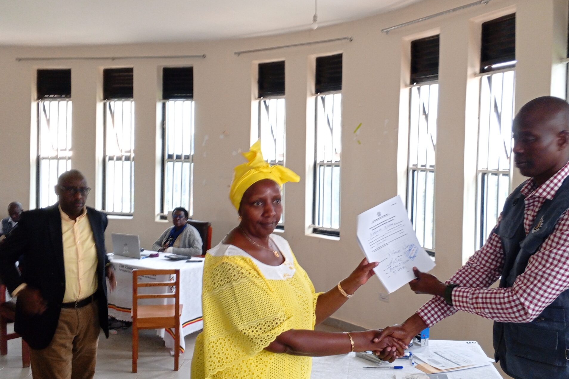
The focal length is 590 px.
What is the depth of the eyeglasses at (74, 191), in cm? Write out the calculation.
Endpoints: (61, 189), (91, 190)
Physical size: about 15.9 cm
Apparent size = sqrt((91 - 61)^2 + (190 - 189)^2) = 30 px
Depth = focal length * physical size / apparent size = 590 * 15.9 / 30 = 312.7 cm
